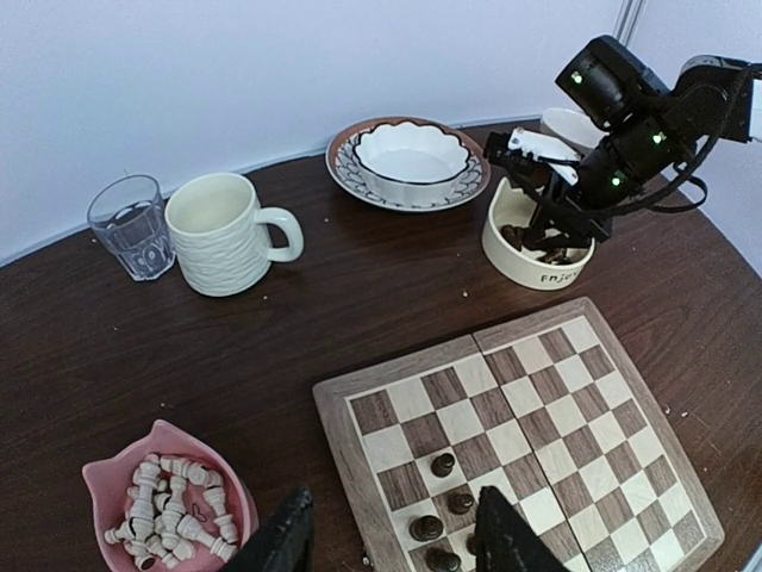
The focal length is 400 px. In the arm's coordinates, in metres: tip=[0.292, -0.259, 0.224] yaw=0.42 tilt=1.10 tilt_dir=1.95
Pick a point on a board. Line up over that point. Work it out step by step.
Board: at (541, 405)
Going straight down, the gripper lands at: (376, 544)
Error right in the image ≈ 0.134 m
Error up in the image ≈ 0.107 m
Image right, in the arm's axes = (cos(yaw), sin(yaw)) = (cos(0.42), sin(0.42)) = (0.913, 0.408)
Image up, in the arm's axes = (-sin(yaw), cos(yaw)) = (-0.408, 0.913)
Move = error right × image right + error up × image up = 0.134 × (0.913, 0.408) + 0.107 × (-0.408, 0.913) = (0.079, 0.152) m
Goal = tip + move = (0.292, -0.259) + (0.079, 0.152) = (0.371, -0.107) m
Length of the move = √(0.079² + 0.152²) = 0.171 m
Already lined up (within 0.02 m)? 0.171 ≥ 0.02, so no
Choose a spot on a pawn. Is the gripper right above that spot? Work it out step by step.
Pawn: at (212, 495)
Going straight down, the gripper lands at: (376, 544)
Error right in the image ≈ -0.119 m
Error up in the image ≈ 0.025 m
Image right, in the arm's axes = (cos(yaw), sin(yaw)) = (cos(0.42), sin(0.42)) = (0.913, 0.408)
Image up, in the arm's axes = (-sin(yaw), cos(yaw)) = (-0.408, 0.913)
Move = error right × image right + error up × image up = -0.119 × (0.913, 0.408) + 0.025 × (-0.408, 0.913) = (-0.119, -0.026) m
Goal = tip + move = (0.292, -0.259) + (-0.119, -0.026) = (0.173, -0.285) m
Length of the move = √((-0.119)² + (-0.026)²) = 0.122 m
Lined up (within 0.02 m)? 0.122 ≥ 0.02, so no
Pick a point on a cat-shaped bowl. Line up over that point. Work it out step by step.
Cat-shaped bowl: at (107, 477)
Going straight down, the gripper lands at: (376, 544)
Error right in the image ≈ -0.203 m
Error up in the image ≈ 0.019 m
Image right, in the arm's axes = (cos(yaw), sin(yaw)) = (cos(0.42), sin(0.42)) = (0.913, 0.408)
Image up, in the arm's axes = (-sin(yaw), cos(yaw)) = (-0.408, 0.913)
Move = error right × image right + error up × image up = -0.203 × (0.913, 0.408) + 0.019 × (-0.408, 0.913) = (-0.193, -0.065) m
Goal = tip + move = (0.292, -0.259) + (-0.193, -0.065) = (0.099, -0.324) m
Length of the move = √((-0.193)² + (-0.065)²) = 0.204 m
Already lined up (within 0.02 m)? 0.204 ≥ 0.02, so no
